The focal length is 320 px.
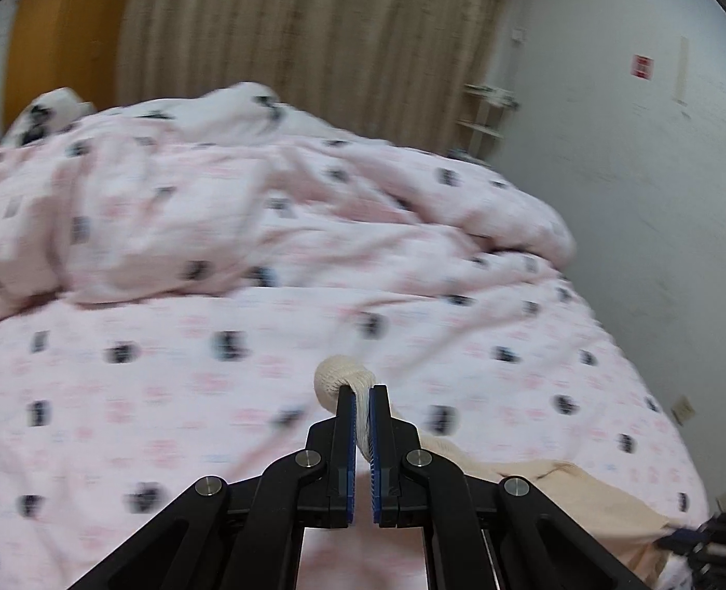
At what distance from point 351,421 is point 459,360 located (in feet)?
0.964

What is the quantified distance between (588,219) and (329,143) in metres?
1.281

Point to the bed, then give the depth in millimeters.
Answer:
(200, 379), 274 millimeters

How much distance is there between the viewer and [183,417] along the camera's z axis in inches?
9.40

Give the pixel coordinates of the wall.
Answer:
[667, 146]

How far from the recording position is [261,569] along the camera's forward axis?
4.0cm

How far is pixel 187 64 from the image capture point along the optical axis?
49.52 inches

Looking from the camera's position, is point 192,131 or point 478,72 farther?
point 478,72

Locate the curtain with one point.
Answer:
[304, 42]

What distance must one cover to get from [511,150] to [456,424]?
1.864 meters

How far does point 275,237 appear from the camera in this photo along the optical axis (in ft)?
1.203

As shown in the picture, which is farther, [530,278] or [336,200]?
[530,278]

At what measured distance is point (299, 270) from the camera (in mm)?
372

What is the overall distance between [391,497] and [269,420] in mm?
220

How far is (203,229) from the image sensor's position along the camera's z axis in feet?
1.010

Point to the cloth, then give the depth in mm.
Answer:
(343, 376), 127 mm

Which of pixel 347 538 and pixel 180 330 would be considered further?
pixel 180 330

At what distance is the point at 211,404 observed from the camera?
0.258 metres

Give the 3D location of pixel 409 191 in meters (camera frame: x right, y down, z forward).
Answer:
(0.069, -0.155, 0.456)

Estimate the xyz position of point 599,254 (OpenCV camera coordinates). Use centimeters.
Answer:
(103.1, -19.5, 110.9)

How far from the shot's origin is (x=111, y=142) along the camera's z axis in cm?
26.6
